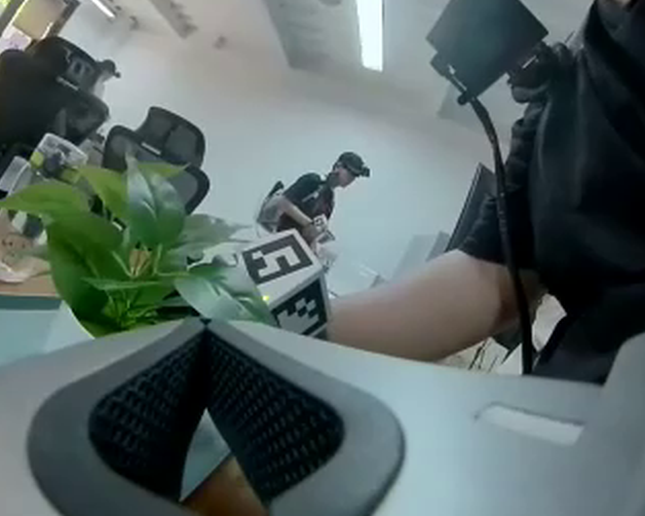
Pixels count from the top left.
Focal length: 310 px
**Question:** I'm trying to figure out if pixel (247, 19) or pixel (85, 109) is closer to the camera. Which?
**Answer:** pixel (85, 109)

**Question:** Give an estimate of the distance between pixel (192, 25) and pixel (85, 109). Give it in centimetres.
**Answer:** 368.7

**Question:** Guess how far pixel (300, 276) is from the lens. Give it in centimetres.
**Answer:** 24.7

